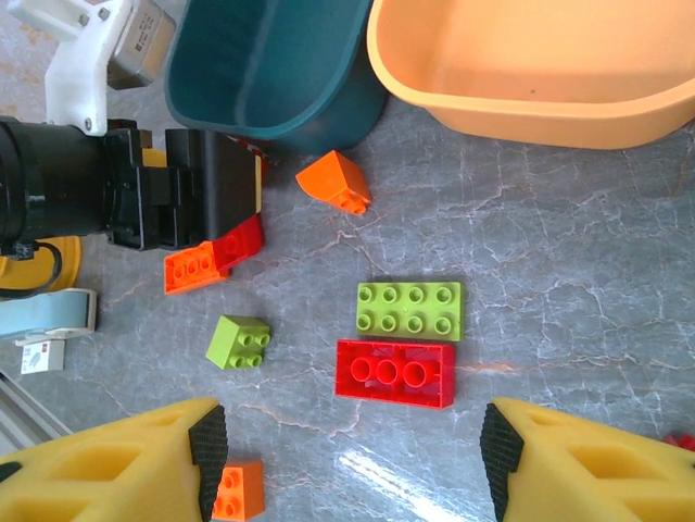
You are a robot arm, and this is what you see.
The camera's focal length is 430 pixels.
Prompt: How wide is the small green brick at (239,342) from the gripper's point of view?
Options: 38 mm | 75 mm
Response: 38 mm

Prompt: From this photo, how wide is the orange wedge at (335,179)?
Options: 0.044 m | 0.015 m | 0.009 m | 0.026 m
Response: 0.044 m

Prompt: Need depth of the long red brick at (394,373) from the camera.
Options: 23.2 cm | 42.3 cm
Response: 23.2 cm

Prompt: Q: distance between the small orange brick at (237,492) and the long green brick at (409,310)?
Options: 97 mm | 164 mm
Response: 164 mm

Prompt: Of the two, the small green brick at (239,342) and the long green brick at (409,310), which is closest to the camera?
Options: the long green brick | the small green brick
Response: the long green brick

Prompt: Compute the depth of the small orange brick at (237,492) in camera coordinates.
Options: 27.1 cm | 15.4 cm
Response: 27.1 cm

